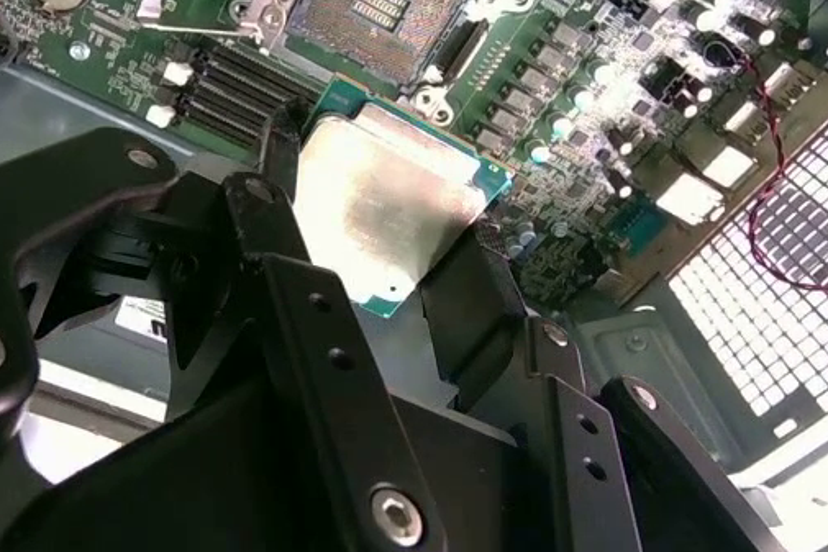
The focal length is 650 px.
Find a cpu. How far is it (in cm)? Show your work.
Location: (384, 194)
Edge pixels: (299, 157), (448, 246)
Size in the image = √((448 - 299)² + (246 - 157)²) = 174 px
Actual size ≈ 4.1 cm
Depth = focal length · actual size / size in the image = 650 · 4.1 / 174 = 15.3 cm
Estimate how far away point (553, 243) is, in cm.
31.5
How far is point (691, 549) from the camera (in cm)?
9.2
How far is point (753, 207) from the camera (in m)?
0.256
